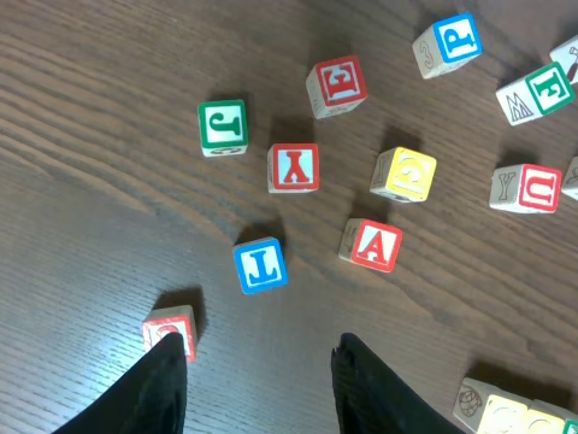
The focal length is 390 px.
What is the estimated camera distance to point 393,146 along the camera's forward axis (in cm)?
29.9

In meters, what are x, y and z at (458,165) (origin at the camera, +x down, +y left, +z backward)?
(-0.039, -0.128, -0.308)

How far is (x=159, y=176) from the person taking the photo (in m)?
0.270

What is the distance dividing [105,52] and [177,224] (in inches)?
5.18

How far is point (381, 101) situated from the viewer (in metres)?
0.298

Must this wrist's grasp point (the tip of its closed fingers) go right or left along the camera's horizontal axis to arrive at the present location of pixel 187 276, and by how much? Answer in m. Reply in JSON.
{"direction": "left", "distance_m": 0.064}

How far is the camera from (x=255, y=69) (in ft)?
0.926

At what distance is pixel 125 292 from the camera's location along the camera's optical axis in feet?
0.872

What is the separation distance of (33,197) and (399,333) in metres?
0.281

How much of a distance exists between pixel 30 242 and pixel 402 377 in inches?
11.26

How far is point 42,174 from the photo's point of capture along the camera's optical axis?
0.842ft

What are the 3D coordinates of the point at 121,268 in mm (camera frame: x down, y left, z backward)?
(36, 118, -265)

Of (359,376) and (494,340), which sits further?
(494,340)

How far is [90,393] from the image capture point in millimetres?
261

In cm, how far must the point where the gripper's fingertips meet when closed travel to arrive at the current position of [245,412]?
21.5

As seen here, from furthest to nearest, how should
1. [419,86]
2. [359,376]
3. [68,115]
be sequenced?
1. [419,86]
2. [68,115]
3. [359,376]

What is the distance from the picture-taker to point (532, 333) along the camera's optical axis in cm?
31.8

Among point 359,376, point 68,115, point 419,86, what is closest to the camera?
point 359,376

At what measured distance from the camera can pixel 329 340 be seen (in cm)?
29.1

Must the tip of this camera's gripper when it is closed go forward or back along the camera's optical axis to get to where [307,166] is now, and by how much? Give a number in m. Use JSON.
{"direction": "forward", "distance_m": 0.162}

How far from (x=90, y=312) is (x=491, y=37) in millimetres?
362

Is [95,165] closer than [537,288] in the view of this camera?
Yes

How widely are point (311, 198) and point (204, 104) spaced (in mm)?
101

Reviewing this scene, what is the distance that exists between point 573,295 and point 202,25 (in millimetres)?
351

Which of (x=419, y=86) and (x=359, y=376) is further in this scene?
(x=419, y=86)

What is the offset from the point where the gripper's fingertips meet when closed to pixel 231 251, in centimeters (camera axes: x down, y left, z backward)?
(-0.9, 3.3, -18.4)

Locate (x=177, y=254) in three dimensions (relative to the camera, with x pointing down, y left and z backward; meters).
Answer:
(0.027, 0.079, -0.272)
